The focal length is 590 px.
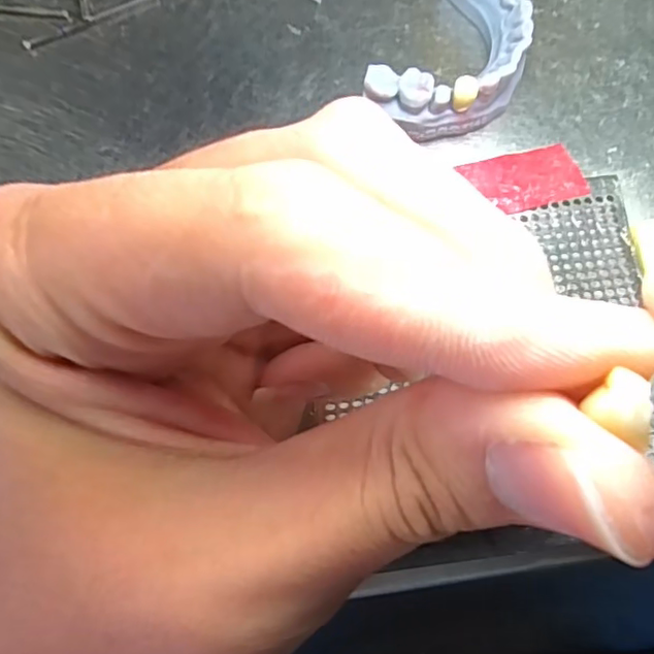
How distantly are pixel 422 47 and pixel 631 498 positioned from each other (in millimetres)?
183

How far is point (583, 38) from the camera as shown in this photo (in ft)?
0.628

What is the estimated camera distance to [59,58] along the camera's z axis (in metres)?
0.215

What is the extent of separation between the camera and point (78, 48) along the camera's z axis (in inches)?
8.50

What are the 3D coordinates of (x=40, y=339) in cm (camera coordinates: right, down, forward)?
(-3.4, 0.2, 8.1)

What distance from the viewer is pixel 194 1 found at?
21.4 centimetres

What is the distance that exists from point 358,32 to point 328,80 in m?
0.020

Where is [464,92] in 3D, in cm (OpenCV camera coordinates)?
(4.3, -6.8, 17.4)

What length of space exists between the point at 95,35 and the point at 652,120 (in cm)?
18.4

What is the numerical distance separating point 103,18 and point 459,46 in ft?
0.380

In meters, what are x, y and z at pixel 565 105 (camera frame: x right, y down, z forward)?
(0.080, -0.072, 0.188)

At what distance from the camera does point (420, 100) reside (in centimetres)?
17.5

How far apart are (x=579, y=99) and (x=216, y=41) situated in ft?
0.394

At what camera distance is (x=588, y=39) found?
0.191 m

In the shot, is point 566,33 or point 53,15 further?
point 53,15

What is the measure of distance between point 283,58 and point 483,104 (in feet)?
0.224

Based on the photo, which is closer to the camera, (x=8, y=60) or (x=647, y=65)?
(x=647, y=65)

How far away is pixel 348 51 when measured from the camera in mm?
202

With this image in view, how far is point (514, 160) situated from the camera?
0.184 meters

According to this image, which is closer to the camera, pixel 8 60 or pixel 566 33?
pixel 566 33

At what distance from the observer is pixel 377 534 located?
7.3cm
